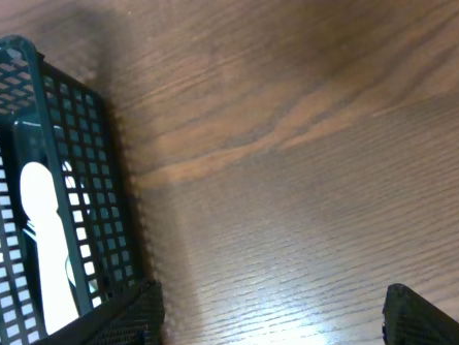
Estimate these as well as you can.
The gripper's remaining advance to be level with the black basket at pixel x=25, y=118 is 234 mm.
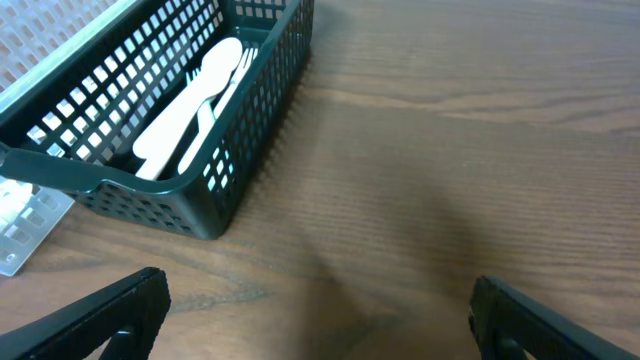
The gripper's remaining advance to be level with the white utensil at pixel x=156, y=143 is 183 mm.
